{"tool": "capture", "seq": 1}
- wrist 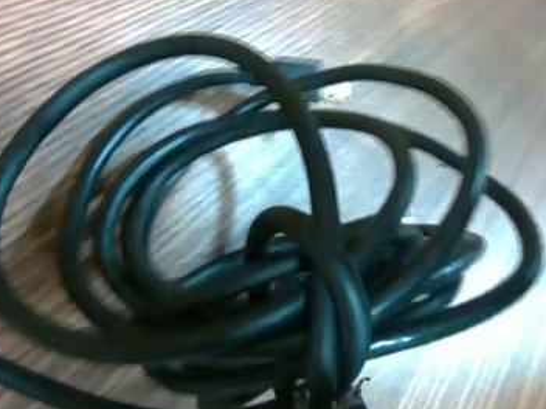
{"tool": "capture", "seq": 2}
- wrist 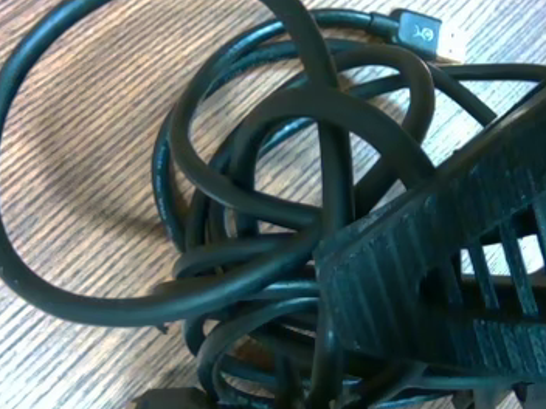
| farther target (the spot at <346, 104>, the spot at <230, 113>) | the spot at <230, 113> |
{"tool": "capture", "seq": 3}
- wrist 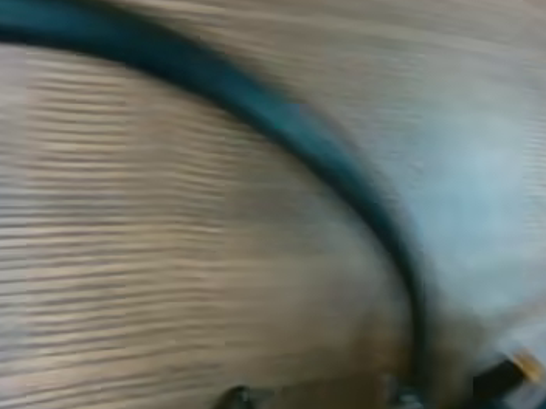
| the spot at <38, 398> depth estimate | 13 centimetres |
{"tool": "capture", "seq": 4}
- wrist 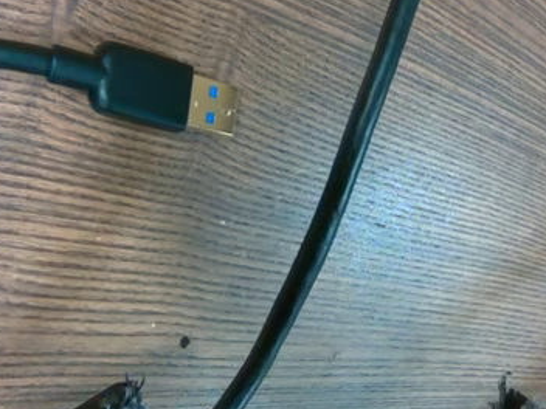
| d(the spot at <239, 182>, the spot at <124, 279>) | 4 centimetres |
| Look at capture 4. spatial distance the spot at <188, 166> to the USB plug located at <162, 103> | 2 centimetres |
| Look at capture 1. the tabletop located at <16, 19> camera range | 15 centimetres |
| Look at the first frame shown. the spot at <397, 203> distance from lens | 12 centimetres |
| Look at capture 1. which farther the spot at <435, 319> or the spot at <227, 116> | the spot at <227, 116> |
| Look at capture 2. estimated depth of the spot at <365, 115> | 8 centimetres |
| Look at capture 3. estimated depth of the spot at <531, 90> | 17 centimetres |
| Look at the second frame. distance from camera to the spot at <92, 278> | 15 centimetres |
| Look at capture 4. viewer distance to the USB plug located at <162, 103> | 11 centimetres |
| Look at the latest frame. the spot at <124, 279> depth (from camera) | 13 centimetres |
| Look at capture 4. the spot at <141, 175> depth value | 12 centimetres |
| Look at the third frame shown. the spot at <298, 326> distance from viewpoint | 15 centimetres |
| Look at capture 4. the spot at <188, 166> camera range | 13 centimetres |
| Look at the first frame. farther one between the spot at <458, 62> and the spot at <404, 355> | the spot at <458, 62> |
